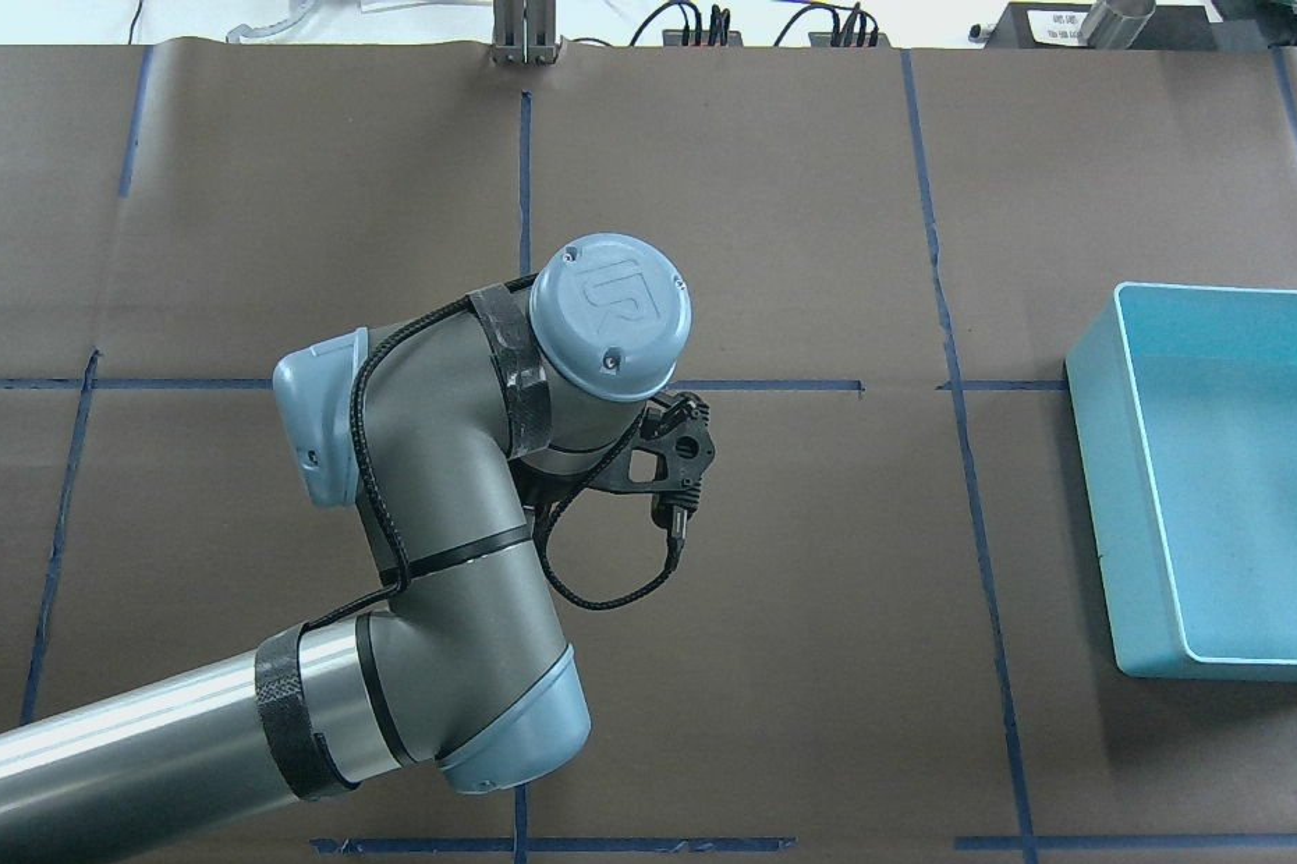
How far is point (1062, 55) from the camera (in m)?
1.04
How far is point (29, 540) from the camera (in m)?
0.84
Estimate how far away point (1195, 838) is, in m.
0.76
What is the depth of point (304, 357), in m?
0.44
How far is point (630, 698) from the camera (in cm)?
79.6
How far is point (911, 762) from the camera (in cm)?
78.4
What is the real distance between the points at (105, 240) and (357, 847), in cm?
62.5
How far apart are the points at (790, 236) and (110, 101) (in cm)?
71.2
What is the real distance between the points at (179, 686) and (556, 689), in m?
0.17
